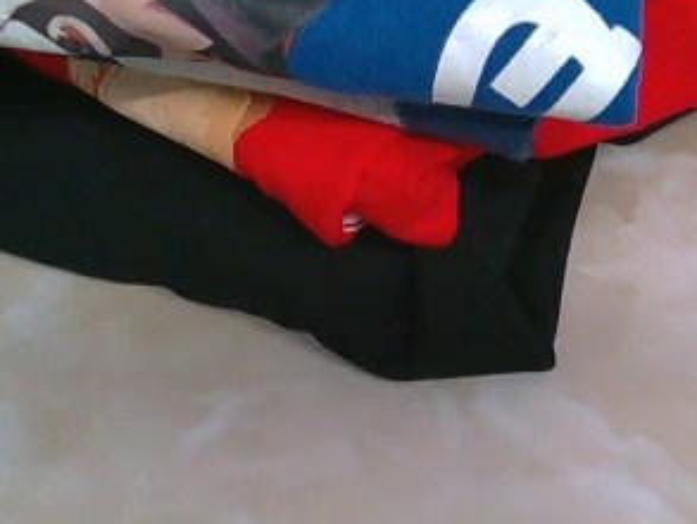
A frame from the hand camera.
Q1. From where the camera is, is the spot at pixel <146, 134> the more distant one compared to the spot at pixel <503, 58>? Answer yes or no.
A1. Yes

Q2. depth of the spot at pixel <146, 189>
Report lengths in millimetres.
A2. 206

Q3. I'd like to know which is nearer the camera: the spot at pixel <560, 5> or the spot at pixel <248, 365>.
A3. spot at pixel <560, 5>

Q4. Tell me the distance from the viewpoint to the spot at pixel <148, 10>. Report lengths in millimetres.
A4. 161

